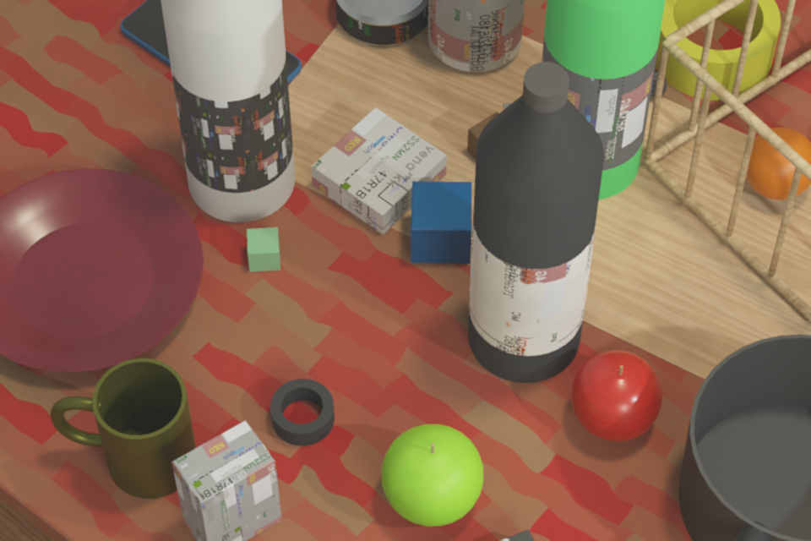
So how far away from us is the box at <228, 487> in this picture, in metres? 1.40
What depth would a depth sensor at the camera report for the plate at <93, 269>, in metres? 1.61
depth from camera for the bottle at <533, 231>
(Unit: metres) 1.39
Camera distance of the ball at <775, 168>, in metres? 1.61
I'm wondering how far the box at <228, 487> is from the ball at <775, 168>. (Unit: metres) 0.52
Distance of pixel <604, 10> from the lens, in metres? 1.46
